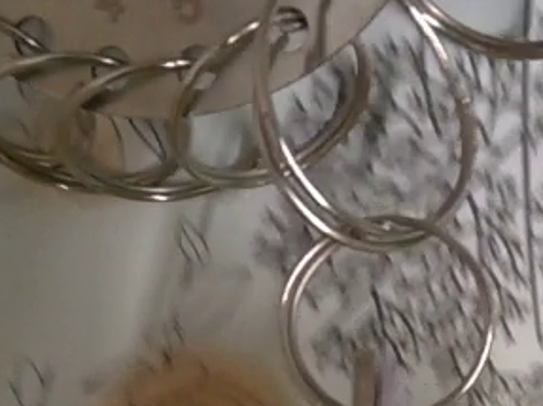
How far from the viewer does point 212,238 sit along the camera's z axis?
0.093 metres

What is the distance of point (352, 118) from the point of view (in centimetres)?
8.6

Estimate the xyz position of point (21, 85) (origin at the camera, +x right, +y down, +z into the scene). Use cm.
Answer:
(-3.0, -1.4, 9.4)

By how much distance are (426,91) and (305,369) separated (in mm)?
38

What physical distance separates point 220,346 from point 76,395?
21mm

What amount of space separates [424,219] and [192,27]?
1.38 inches

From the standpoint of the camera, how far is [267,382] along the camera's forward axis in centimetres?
9.5

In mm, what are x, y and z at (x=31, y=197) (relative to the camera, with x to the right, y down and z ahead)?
(-30, -1, 97)

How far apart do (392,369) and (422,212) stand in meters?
0.020

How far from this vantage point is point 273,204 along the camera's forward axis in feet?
0.296

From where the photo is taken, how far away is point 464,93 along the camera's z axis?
0.272 ft

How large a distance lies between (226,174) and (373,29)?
0.025m

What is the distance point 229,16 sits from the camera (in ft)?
0.282

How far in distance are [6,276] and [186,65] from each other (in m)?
0.037

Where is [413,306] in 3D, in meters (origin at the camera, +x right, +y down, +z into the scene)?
(0.018, 0.013, 0.089)

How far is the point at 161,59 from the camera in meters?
0.089

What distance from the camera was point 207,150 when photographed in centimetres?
9.1

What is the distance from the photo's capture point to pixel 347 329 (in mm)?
91
